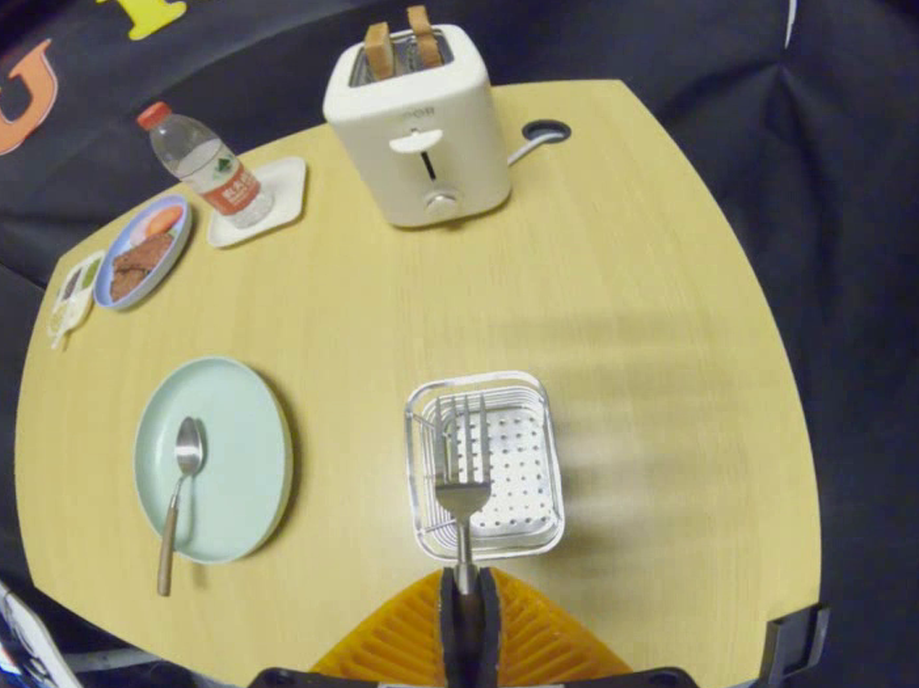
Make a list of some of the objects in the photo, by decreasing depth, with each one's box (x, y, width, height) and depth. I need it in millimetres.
white square plate: [207, 157, 100, 91], 430 mm
brown meat: [113, 232, 60, 41], 405 mm
metal spoon: [157, 417, 49, 179], 329 mm
light green plate: [134, 356, 158, 208], 318 mm
metal wire basket: [405, 371, 160, 190], 280 mm
plastic bottle: [136, 102, 138, 126], 276 mm
white toaster: [323, 25, 188, 203], 249 mm

